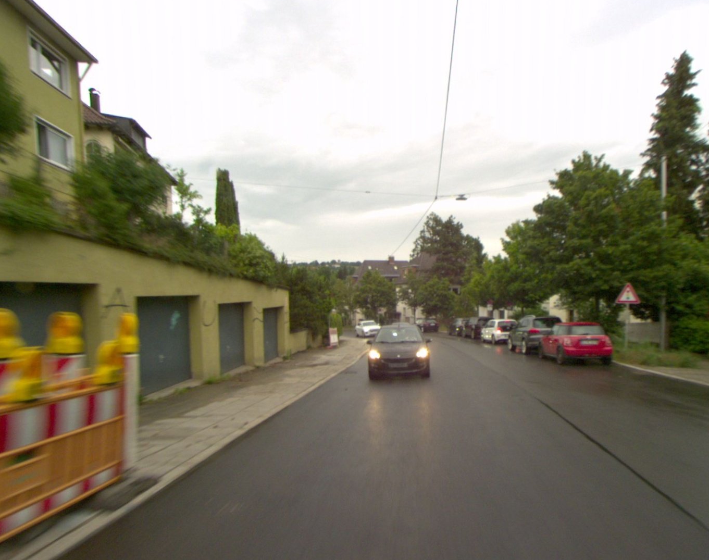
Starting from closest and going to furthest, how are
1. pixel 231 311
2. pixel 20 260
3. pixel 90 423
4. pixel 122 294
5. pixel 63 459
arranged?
pixel 63 459 → pixel 90 423 → pixel 20 260 → pixel 122 294 → pixel 231 311

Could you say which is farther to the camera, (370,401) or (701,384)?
(701,384)

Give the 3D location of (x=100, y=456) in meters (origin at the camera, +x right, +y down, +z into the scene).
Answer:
(-2.15, 1.53, 4.17)

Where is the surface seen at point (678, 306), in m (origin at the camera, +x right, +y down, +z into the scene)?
(13.78, 1.11, 18.84)

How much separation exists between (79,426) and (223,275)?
968 cm

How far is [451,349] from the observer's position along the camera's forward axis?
2357 cm

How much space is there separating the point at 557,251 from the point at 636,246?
10.4ft

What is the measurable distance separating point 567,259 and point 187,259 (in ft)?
48.7

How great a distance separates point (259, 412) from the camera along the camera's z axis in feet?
28.9

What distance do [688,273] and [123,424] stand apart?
69.9ft

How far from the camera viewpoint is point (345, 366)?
57.5 ft

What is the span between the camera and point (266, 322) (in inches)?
724

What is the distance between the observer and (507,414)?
7579 millimetres

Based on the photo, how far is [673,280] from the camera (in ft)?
61.3

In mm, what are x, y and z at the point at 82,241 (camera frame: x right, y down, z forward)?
(-4286, -561, 8174)

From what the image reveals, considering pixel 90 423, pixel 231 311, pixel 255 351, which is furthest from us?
pixel 255 351

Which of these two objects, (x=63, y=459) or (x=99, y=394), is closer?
(x=63, y=459)

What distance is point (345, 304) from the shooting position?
76.0m

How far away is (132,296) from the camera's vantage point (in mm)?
9505

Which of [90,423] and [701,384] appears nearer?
[90,423]

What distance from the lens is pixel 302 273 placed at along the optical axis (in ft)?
75.6

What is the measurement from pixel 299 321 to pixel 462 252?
145 ft

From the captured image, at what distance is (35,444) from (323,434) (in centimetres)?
415
